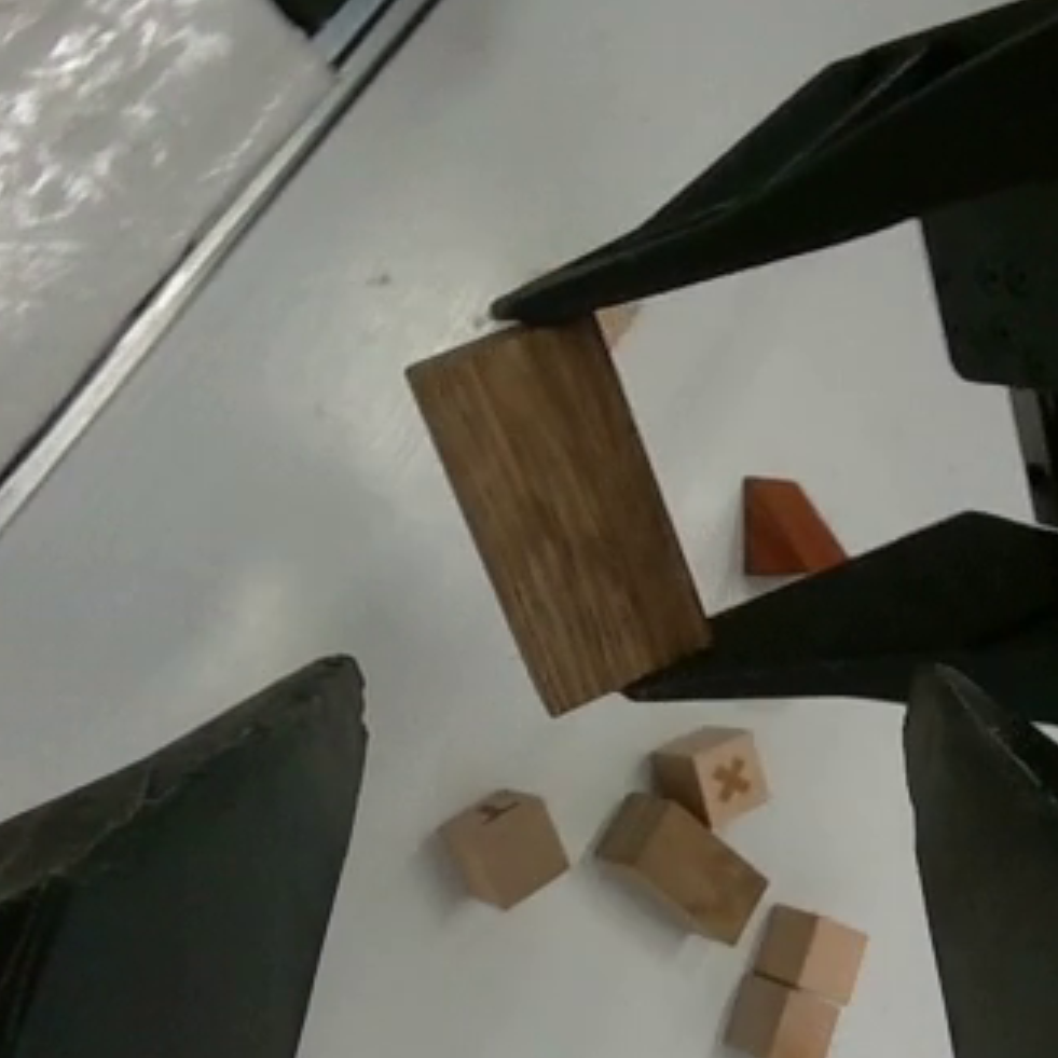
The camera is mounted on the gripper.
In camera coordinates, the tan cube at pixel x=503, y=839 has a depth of 44.0 centimetres.
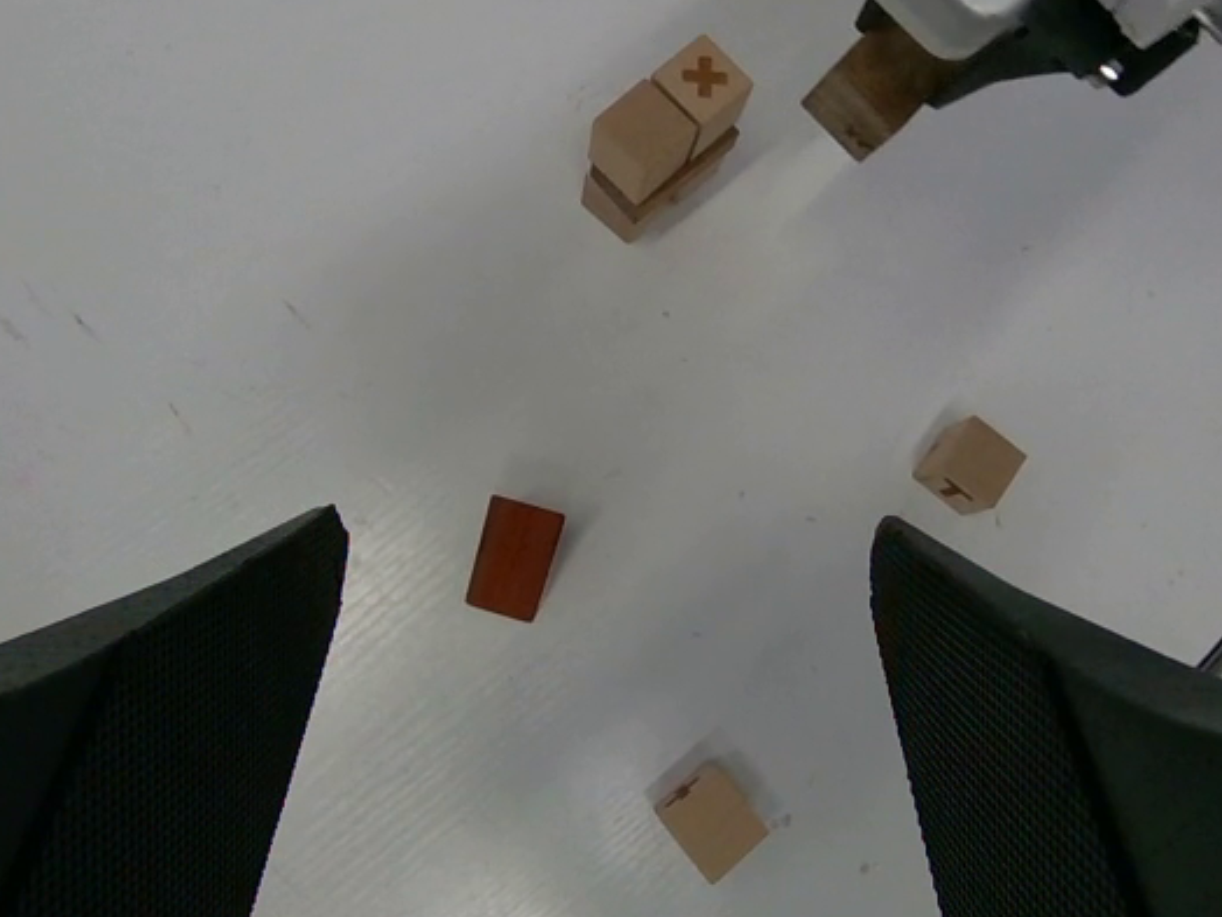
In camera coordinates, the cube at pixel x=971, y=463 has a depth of 39.1 centimetres.
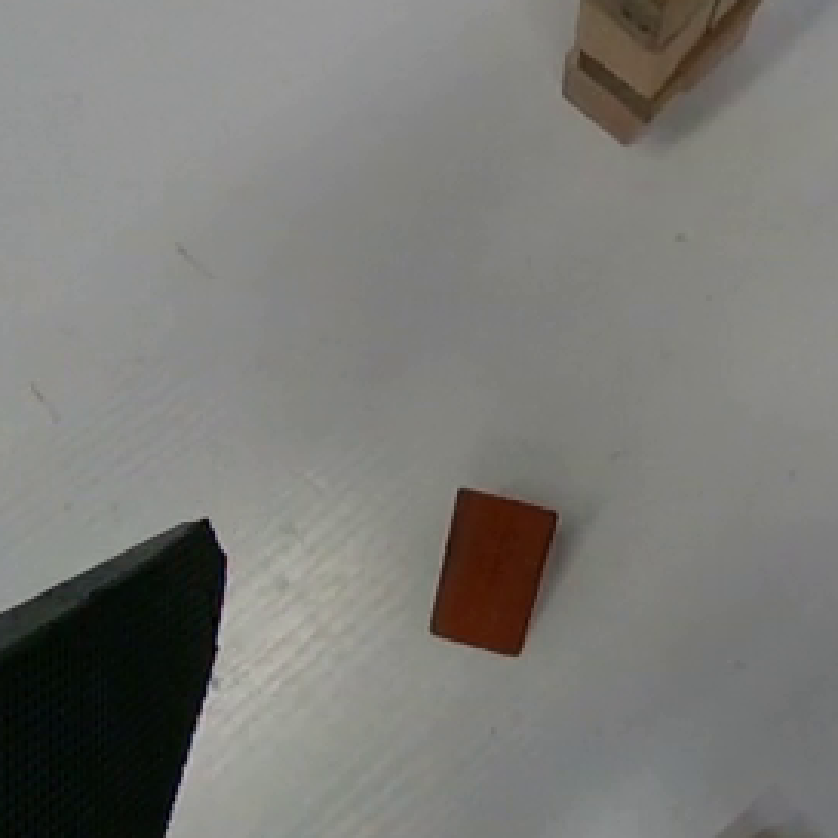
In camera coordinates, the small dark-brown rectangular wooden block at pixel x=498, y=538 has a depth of 35.4 centimetres.
